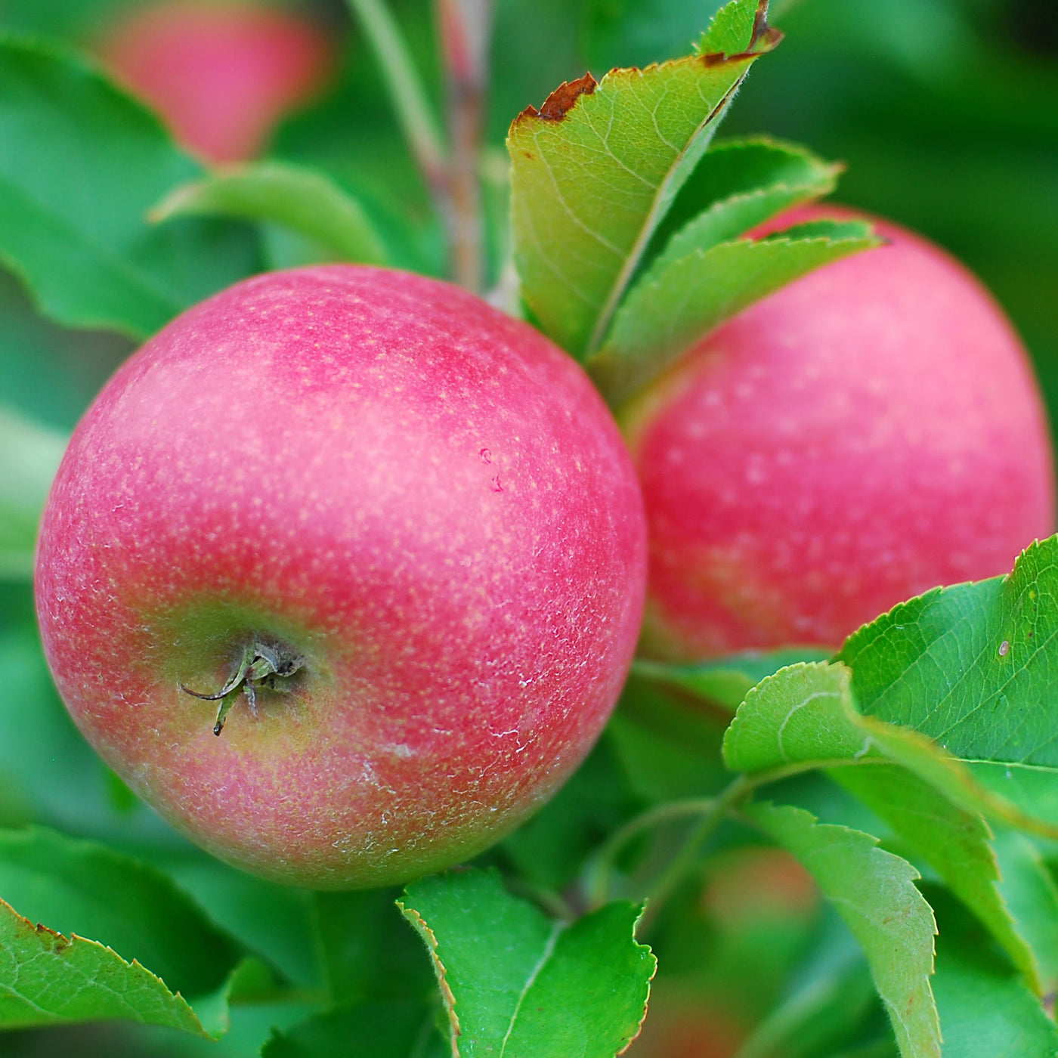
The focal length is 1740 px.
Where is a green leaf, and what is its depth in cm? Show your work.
Pixel: (705, 295)
Opposite edges: (586, 363), (857, 221)
Size in pixels = sqrt((857 - 586)^2 + (363 - 221)^2) = 306 px
Actual size: about 4.1 cm
Distance = focal length * actual size / size in pixels = 1740 * 4.1 / 306 = 23.3 cm
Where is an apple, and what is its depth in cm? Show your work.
Pixel: (345, 573)
Opposite edges: (252, 870), (438, 282)
Size in pixels = sqrt((438 - 252)^2 + (870 - 282)^2) = 617 px
Actual size: about 7.1 cm
Distance = focal length * actual size / size in pixels = 1740 * 7.1 / 617 = 20.0 cm
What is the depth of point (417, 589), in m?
0.193
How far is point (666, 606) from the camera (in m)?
0.260
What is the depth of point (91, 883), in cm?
25.0
